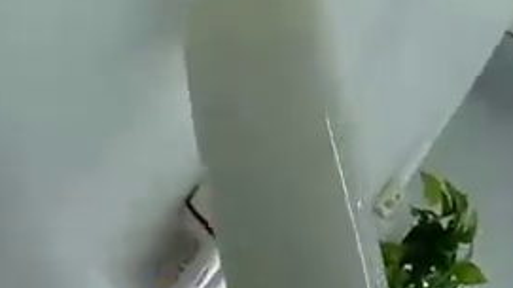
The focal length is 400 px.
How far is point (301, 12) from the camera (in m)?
0.093
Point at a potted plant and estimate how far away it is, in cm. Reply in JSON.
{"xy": [426, 266], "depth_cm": 92.1}
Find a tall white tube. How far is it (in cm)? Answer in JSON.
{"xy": [296, 239], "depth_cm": 8.8}
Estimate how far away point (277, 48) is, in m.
0.091
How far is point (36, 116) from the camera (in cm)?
8.8
